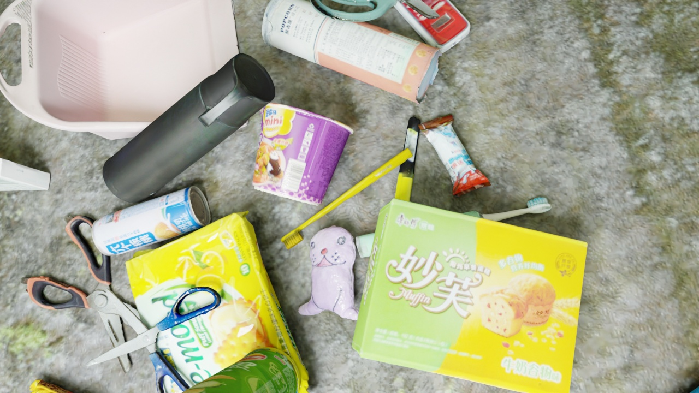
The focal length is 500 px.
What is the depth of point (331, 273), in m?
0.564
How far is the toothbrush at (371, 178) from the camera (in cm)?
60.1
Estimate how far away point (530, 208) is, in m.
0.561
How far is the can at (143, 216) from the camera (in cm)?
62.6
